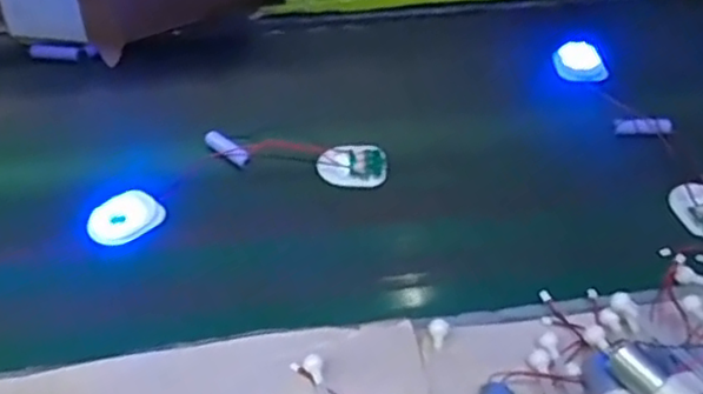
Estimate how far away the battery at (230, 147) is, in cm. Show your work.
Edge pixels: (205, 134), (248, 162)
Actual span ≈ 4.5 cm
Span in pixels = √((248 - 205)² + (162 - 134)²) = 51 px
Focal length ≈ 780 px
Distance from the camera = focal length × actual span / span in pixels = 780 × 4.5 / 51 = 68.8 cm
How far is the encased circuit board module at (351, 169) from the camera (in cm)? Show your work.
Edge pixels: (315, 166), (388, 166)
Actual span ≈ 6.4 cm
Span in pixels = 388 - 315 = 73 px
Distance from the camera = focal length × actual span / span in pixels = 780 × 6.4 / 73 = 68.4 cm
